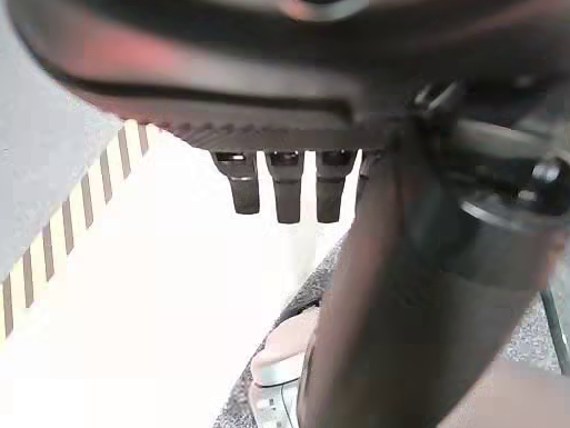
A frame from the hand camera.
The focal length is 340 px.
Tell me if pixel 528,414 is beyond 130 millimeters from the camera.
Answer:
nope
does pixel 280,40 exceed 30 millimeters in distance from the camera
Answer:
yep
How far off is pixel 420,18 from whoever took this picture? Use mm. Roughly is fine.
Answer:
43 millimeters
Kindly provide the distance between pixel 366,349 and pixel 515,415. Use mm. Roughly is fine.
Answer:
61 millimeters
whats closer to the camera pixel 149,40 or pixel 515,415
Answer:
pixel 149,40
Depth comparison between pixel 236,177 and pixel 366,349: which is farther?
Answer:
pixel 236,177
